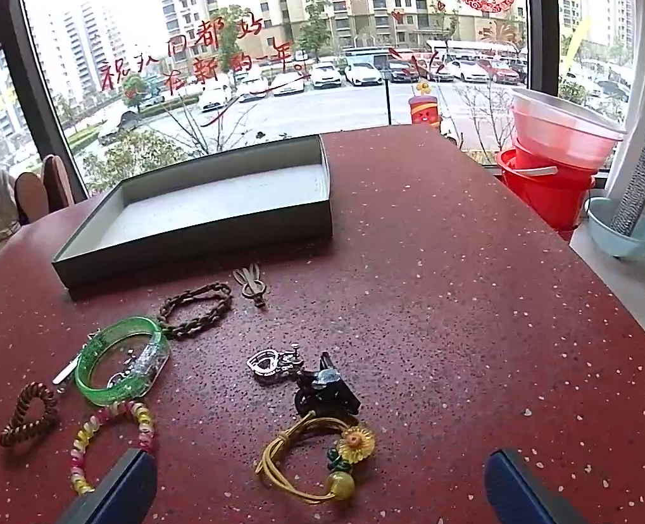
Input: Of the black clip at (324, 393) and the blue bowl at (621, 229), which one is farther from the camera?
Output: The blue bowl
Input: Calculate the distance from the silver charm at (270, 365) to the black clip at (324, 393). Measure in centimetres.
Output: 4.7 centimeters
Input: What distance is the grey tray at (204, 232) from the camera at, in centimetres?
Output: 33.4 centimeters
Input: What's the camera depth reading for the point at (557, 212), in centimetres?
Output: 105.4 centimeters
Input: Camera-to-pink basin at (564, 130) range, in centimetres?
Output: 86.6 centimeters
